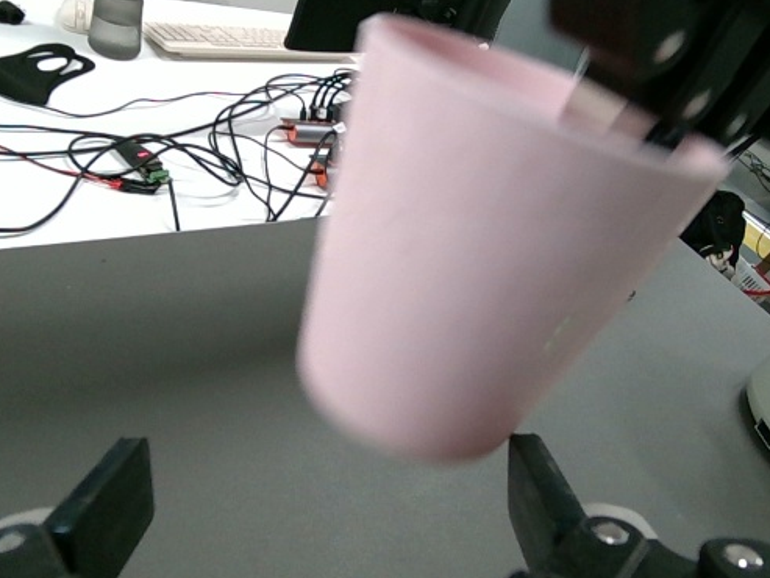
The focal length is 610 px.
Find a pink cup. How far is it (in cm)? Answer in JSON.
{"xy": [505, 203], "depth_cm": 13.2}
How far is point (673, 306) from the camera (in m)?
0.970
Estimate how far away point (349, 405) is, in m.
0.175
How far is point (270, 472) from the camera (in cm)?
51.6
